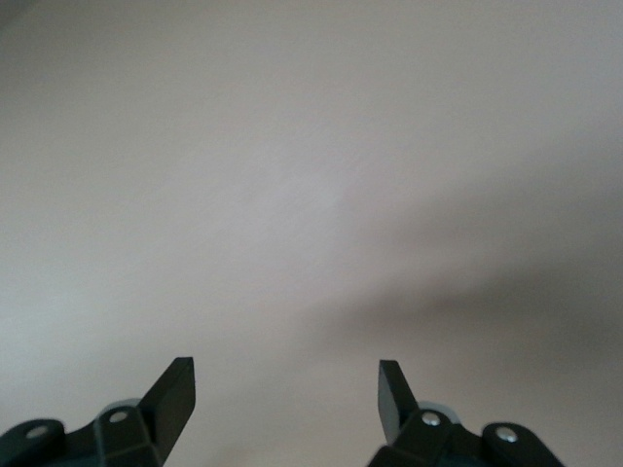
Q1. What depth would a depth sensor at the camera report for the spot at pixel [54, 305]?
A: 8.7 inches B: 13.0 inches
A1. B: 13.0 inches

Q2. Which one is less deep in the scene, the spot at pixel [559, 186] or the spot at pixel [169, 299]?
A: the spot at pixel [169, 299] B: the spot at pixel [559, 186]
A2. B: the spot at pixel [559, 186]

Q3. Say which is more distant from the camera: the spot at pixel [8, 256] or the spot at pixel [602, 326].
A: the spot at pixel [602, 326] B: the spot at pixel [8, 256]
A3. B: the spot at pixel [8, 256]

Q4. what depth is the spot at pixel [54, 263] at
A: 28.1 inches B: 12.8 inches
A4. B: 12.8 inches

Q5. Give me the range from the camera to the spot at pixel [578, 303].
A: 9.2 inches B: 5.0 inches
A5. A: 9.2 inches

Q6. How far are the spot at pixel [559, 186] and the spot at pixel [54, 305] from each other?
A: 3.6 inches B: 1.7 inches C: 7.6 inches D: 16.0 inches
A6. D: 16.0 inches

